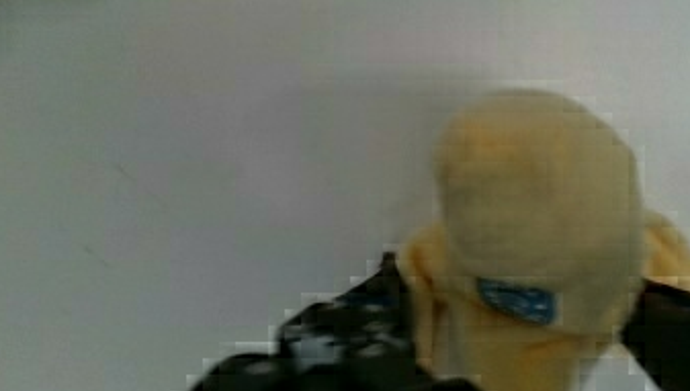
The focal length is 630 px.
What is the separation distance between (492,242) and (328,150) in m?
0.05

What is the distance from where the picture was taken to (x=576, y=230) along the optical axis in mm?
150

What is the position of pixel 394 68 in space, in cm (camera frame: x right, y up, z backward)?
(1.4, 3.5, -17.4)

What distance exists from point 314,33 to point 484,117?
0.05m

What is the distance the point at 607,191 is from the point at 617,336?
37mm

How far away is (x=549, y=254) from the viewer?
0.494 feet

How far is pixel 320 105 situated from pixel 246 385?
3.70 inches

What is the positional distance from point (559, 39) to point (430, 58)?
3.6 cm

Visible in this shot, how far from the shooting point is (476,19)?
0.17 metres

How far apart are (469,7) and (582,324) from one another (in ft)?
0.29

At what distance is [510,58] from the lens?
171 millimetres

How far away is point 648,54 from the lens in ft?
0.55

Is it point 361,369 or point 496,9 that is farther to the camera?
point 496,9

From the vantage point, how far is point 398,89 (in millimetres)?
174

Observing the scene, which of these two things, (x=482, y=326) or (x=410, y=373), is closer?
(x=410, y=373)

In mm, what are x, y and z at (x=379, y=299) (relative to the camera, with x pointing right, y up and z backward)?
(7, -22, -134)

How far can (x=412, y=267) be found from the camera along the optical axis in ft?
0.55

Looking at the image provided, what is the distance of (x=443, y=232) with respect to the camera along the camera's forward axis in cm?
16.5

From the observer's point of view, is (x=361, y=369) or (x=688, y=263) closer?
(x=361, y=369)

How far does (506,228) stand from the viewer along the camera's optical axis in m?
0.15

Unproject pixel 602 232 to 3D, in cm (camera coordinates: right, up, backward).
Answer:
(6.3, -0.9, -15.1)
